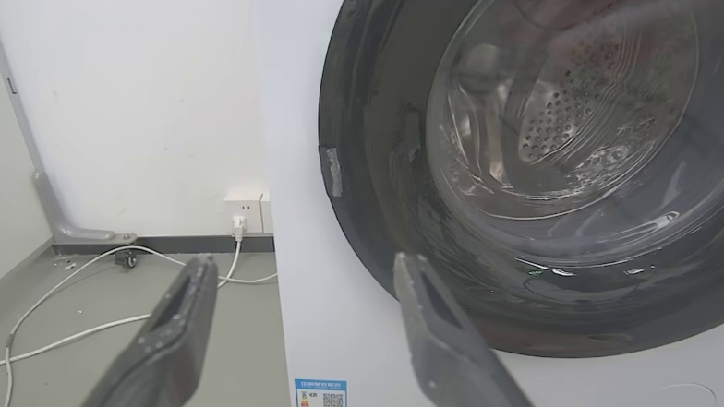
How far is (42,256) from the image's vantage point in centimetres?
113.0

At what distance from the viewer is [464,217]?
48.5cm

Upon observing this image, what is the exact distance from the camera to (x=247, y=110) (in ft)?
3.512

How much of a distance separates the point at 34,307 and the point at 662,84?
125.5cm

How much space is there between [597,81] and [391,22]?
0.717 feet

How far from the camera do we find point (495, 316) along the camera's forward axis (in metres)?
0.492

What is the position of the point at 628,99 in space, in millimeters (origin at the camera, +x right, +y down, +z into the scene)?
(257, -101, 468)

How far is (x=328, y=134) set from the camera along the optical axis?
0.413m

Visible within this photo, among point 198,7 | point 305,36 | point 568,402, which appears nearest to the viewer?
point 305,36

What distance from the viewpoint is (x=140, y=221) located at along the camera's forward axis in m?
1.199

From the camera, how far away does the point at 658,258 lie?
0.475 meters

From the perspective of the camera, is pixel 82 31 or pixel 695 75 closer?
pixel 695 75

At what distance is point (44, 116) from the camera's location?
1.051 metres

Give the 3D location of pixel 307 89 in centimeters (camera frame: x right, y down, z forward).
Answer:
(-5.0, -10.3, 41.7)

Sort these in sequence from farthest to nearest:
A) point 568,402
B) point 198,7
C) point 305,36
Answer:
point 198,7 > point 568,402 > point 305,36

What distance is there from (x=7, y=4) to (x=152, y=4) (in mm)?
330

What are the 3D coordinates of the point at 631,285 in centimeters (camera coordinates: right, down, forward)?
(27.5, 8.5, 48.2)

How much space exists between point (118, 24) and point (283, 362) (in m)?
0.810

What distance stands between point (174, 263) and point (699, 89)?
1139 millimetres

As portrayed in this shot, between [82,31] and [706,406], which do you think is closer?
[706,406]

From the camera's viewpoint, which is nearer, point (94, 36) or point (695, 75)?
point (695, 75)

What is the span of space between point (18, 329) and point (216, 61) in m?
0.759

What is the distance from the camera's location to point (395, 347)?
558mm
